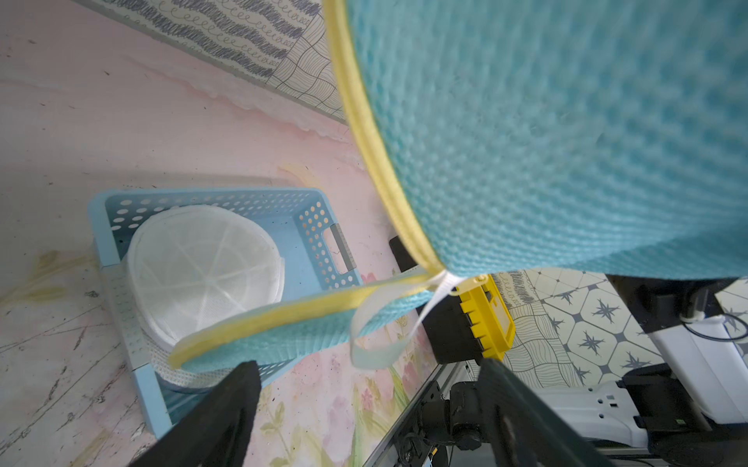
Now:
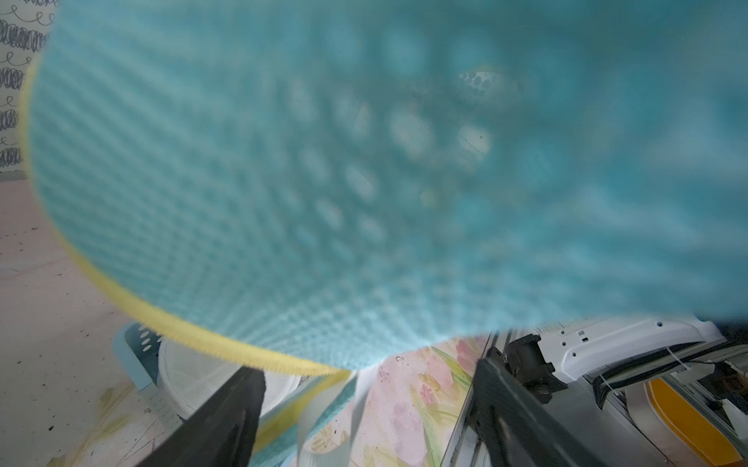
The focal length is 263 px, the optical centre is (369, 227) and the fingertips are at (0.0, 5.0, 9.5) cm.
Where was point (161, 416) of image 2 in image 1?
[117, 303]
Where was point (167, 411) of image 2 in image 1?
[126, 302]
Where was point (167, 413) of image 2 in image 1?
[125, 303]
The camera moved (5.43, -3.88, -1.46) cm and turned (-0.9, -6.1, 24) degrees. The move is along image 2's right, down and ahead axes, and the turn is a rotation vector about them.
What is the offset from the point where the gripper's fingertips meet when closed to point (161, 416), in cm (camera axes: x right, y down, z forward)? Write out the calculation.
In image 1: (117, 303)
Lens distortion: small
With the camera's turn undone = (117, 303) rotated by (0.9, 6.1, -24) degrees = (212, 375)
Parallax in x = 212 − 161 = 51 px
Pixels from centre = 212 − 369 = -157 px
Depth = (focal length × move right − pixels from centre × move ahead) ÷ parallax = (263 × 5.43 − (-157) × (-1.46)) ÷ 51 = (1428.09 − 229.22) ÷ 51 = 1198.87 ÷ 51 = 23.5 cm
Right of the camera ≈ -18.6 cm
Down from the camera ≈ 15.9 cm
From the fingertips = (right, down, depth) − fingertips = (-18.6, 15.9, 23.5) − (0.0, 5.0, 9.5) = (-18.6, 10.9, 14.0) cm
Is that point where the fingertips would close? no
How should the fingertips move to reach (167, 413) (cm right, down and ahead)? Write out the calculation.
In image 1: (125, 303)
Lens distortion: small
With the camera's turn undone = (125, 303) rotated by (0.9, 6.1, -24) degrees = (218, 372)
Parallax in x = 218 − 167 = 51 px
Pixels from centre = 218 − 369 = -151 px
Depth = (focal length × move right − pixels from centre × move ahead) ÷ parallax = (263 × 5.43 − (-151) × (-1.46)) ÷ 51 = (1428.09 − 220.46) ÷ 51 = 1207.63 ÷ 51 = 23.7 cm
Right of the camera ≈ -18.2 cm
Down from the camera ≈ 15.8 cm
From the fingertips = (right, down, depth) − fingertips = (-18.2, 15.8, 23.7) − (0.0, 5.0, 9.5) = (-18.2, 10.8, 14.2) cm
Is that point where the fingertips would close? no
